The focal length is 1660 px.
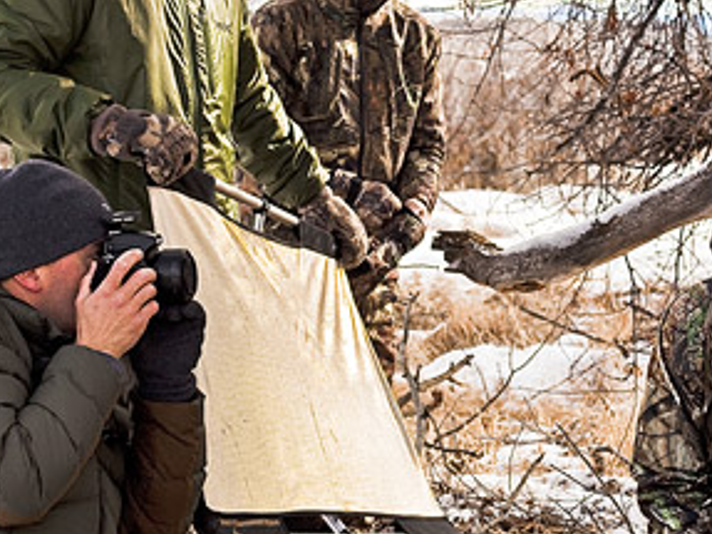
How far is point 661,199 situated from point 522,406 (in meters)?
3.71

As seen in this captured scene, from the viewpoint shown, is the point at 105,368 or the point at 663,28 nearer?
the point at 105,368

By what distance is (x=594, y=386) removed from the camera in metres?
8.63

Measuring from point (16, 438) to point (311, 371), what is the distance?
1471 mm

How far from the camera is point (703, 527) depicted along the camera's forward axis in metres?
3.53

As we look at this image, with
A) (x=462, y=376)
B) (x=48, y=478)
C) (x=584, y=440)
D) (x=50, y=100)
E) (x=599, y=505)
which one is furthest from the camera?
(x=462, y=376)

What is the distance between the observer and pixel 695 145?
6.84 meters

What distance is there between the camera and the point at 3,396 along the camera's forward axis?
280 cm

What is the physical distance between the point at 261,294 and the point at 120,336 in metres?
1.26

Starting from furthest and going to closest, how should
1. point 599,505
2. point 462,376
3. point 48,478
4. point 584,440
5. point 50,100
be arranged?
1. point 462,376
2. point 584,440
3. point 599,505
4. point 50,100
5. point 48,478

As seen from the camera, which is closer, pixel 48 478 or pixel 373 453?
pixel 48 478

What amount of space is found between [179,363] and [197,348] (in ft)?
0.14

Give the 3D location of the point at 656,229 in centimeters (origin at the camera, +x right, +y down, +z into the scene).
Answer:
(103, -13, 565)

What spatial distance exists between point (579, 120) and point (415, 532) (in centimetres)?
351

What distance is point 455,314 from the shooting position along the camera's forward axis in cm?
1157

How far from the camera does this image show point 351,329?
4.41 m

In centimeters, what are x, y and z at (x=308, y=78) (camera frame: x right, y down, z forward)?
(-16, -64, 566)

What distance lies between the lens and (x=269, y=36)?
5626 millimetres

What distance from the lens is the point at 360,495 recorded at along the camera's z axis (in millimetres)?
3990

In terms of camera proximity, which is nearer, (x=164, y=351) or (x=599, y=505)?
(x=164, y=351)

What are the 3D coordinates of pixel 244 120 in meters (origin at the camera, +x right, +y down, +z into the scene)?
(-0.32, -0.42, 4.74)

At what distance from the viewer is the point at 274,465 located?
3.88 meters

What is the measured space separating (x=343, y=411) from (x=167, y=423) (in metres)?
1.12
